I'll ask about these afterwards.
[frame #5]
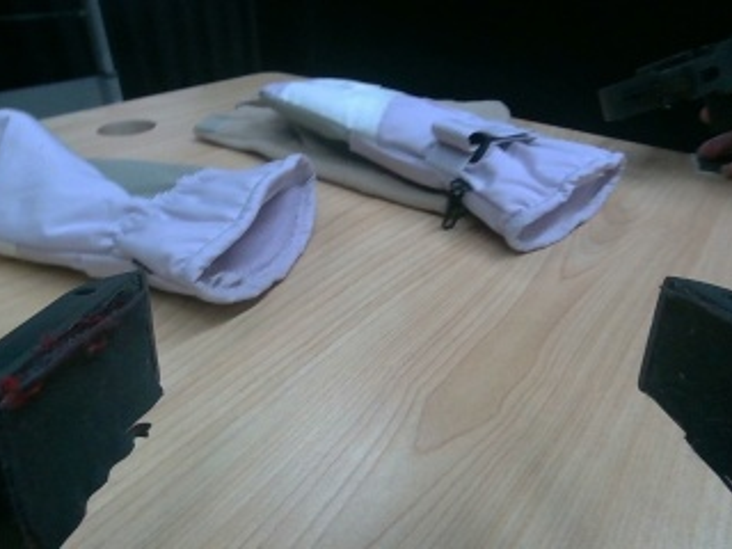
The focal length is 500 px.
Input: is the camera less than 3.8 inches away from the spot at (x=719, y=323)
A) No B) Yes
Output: B
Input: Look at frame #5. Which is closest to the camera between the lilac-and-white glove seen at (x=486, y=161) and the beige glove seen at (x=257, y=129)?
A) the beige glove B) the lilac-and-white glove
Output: B
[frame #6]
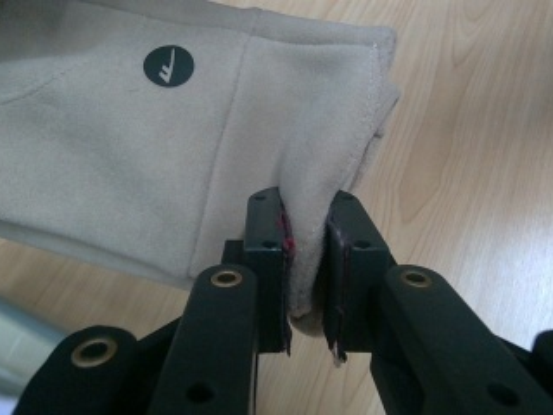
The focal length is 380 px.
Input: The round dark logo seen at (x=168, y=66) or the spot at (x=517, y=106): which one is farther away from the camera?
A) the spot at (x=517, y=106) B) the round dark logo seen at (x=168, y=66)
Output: A
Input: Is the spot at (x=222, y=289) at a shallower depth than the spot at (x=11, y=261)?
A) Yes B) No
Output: A
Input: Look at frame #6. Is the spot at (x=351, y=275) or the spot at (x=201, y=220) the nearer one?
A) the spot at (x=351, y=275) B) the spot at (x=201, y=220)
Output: A
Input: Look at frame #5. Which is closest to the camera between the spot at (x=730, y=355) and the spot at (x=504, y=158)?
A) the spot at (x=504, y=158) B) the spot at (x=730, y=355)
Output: B
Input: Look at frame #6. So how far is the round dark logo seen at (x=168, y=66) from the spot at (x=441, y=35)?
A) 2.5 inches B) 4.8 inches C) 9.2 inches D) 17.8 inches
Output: C
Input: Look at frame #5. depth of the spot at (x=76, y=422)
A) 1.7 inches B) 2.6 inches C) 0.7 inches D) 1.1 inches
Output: B
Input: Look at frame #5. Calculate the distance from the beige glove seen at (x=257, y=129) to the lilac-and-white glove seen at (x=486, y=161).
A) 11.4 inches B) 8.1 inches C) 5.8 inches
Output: B
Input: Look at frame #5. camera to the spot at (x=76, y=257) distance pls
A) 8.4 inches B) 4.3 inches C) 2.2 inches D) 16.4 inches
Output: A
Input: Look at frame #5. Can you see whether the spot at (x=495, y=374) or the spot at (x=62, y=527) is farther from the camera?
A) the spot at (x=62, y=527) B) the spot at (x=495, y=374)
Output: B
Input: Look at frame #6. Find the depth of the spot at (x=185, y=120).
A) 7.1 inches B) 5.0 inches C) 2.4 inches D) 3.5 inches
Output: B
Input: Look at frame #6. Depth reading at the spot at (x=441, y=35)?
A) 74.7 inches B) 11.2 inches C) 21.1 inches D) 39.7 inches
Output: B
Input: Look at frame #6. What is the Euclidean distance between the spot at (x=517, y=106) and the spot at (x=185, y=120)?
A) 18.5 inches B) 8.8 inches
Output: B
